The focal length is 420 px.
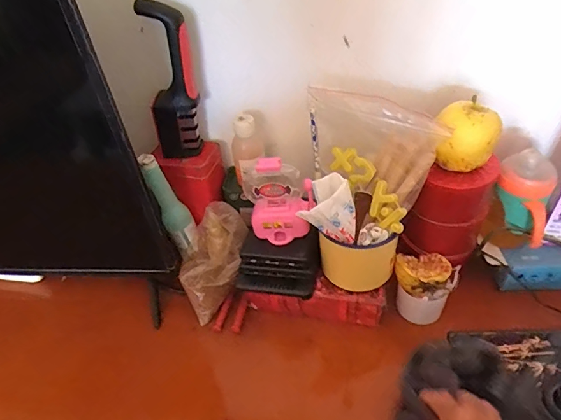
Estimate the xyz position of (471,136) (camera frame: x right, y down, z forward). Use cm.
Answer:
(20.7, -8.0, 45.9)

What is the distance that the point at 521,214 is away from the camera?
21.38 inches

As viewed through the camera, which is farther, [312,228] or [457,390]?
[312,228]

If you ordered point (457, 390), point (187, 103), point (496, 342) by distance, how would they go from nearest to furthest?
point (457, 390)
point (496, 342)
point (187, 103)

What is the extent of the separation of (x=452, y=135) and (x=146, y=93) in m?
0.47

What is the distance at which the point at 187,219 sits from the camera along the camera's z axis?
617mm

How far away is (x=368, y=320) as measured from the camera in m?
0.57

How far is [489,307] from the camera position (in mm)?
621

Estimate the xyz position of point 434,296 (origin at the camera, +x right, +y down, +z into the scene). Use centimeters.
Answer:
(19.6, 11.1, 54.1)

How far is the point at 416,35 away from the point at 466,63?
0.08 metres

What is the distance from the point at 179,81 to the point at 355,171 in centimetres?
25.4

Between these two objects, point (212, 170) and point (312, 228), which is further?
point (212, 170)

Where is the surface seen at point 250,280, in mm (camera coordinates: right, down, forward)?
(-41, 96, 576)

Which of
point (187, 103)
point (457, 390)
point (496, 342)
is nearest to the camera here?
point (457, 390)

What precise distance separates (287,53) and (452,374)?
1.424 feet

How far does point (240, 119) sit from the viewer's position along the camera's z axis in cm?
58.2

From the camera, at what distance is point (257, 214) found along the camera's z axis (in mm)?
547

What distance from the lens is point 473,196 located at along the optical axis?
0.53m

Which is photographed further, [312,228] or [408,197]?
[312,228]

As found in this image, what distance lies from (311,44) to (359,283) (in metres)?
0.32

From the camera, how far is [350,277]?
55.1 cm

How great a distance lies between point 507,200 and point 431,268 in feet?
0.43

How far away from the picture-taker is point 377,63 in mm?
573
